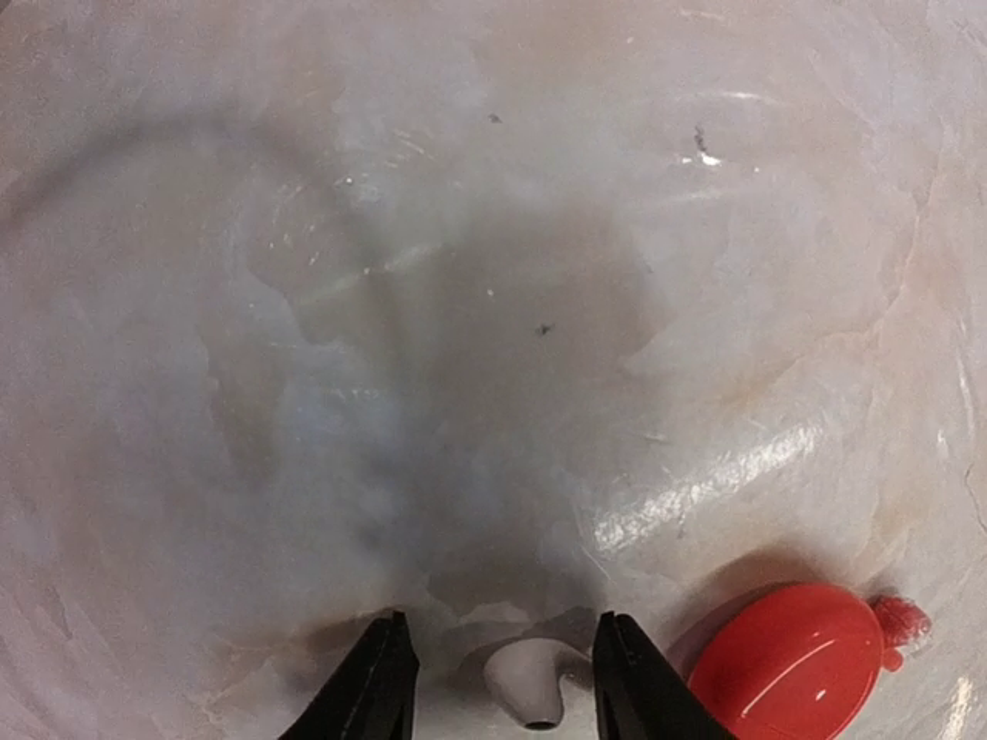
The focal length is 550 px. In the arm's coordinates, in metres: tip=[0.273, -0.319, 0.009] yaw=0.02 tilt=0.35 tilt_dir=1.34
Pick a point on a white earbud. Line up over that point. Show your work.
White earbud: at (532, 680)
Where the gripper would land: (499, 631)
Offset right in the picture ≈ 0.006 m
Offset up in the picture ≈ -0.010 m
Picture right, in the arm's axes = (cos(yaw), sin(yaw)) = (cos(0.02), sin(0.02)) = (1.000, 0.020)
Picture up, in the arm's axes = (-sin(yaw), cos(yaw)) = (-0.020, 1.000)
Move = offset right × picture right + offset up × picture up = 0.006 × (1.000, 0.020) + (-0.010) × (-0.020, 1.000) = (0.006, -0.010) m
Target = tip + move = (0.273, -0.319) + (0.006, -0.010) = (0.279, -0.329) m
Distance to move = √(0.006² + (-0.010)²) = 0.012 m
Lined up to begin with (within 0.02 m)? 0.012 < 0.02, so yes
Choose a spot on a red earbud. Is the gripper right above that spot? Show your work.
Red earbud: at (902, 618)
Where the gripper would land: (499, 631)
Offset right in the picture ≈ 0.097 m
Offset up in the picture ≈ -0.011 m, ignoring height (the point only appears above the landing spot because of the viewpoint)
Picture right, in the arm's axes = (cos(yaw), sin(yaw)) = (cos(0.02), sin(0.02)) = (1.000, 0.020)
Picture up, in the arm's axes = (-sin(yaw), cos(yaw)) = (-0.020, 1.000)
Move = offset right × picture right + offset up × picture up = 0.097 × (1.000, 0.020) + (-0.011) × (-0.020, 1.000) = (0.097, -0.009) m
Target = tip + move = (0.273, -0.319) + (0.097, -0.009) = (0.370, -0.328) m
Distance to move = √(0.097² + (-0.009)²) = 0.097 m
Lined up (within 0.02 m)? 0.097 ≥ 0.02, so no
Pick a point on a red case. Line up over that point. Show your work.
Red case: at (796, 680)
Where the gripper would land: (499, 631)
Offset right in the picture ≈ 0.058 m
Offset up in the picture ≈ -0.011 m
Picture right, in the arm's axes = (cos(yaw), sin(yaw)) = (cos(0.02), sin(0.02)) = (1.000, 0.020)
Picture up, in the arm's axes = (-sin(yaw), cos(yaw)) = (-0.020, 1.000)
Move = offset right × picture right + offset up × picture up = 0.058 × (1.000, 0.020) + (-0.011) × (-0.020, 1.000) = (0.058, -0.010) m
Target = tip + move = (0.273, -0.319) + (0.058, -0.010) = (0.331, -0.329) m
Distance to move = √(0.058² + (-0.010)²) = 0.059 m
Lined up to begin with (within 0.02 m)? 0.059 ≥ 0.02, so no
